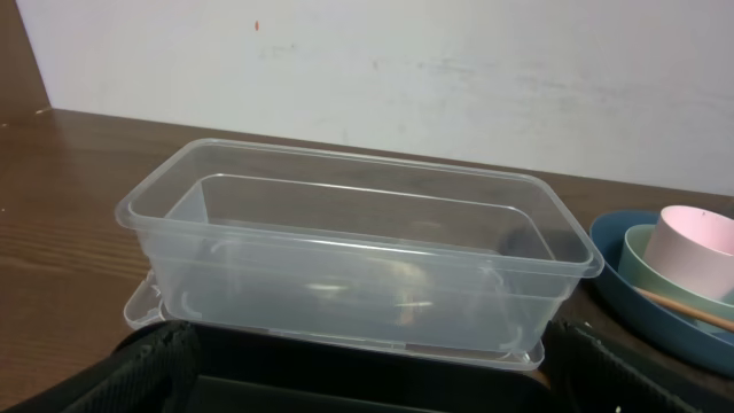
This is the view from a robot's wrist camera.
the pink cup distance from fingertips: 337mm
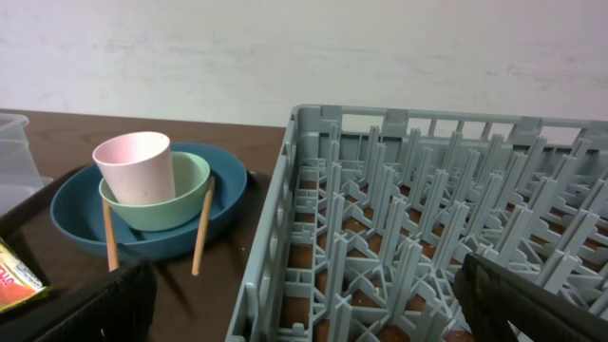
the pink cup distance from fingertips: 318mm
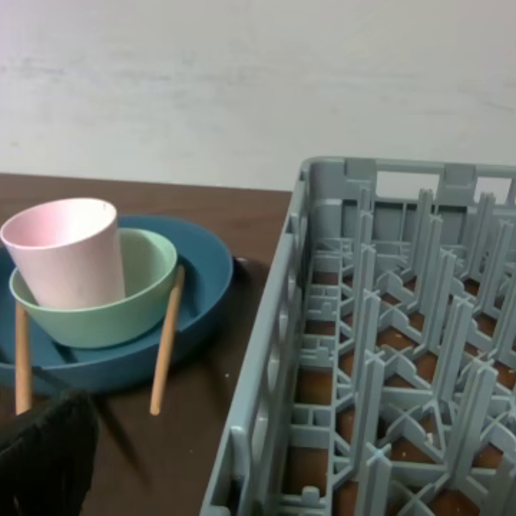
the pink cup distance from fingertips: 270mm
